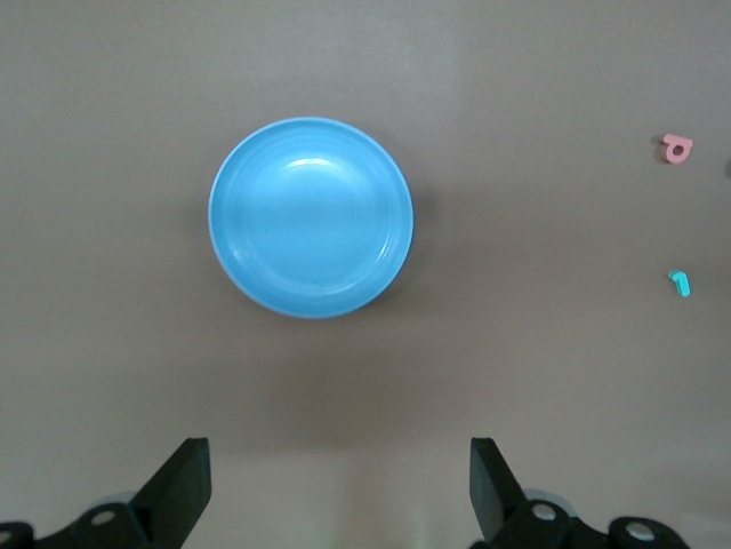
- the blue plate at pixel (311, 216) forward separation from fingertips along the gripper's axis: 29 centimetres.
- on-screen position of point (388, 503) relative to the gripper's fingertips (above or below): Below.
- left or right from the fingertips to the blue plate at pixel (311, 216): Left.
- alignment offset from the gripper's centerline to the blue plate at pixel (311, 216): 5 centimetres to the left / 10 centimetres up.
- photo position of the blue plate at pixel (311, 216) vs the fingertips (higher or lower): Higher.
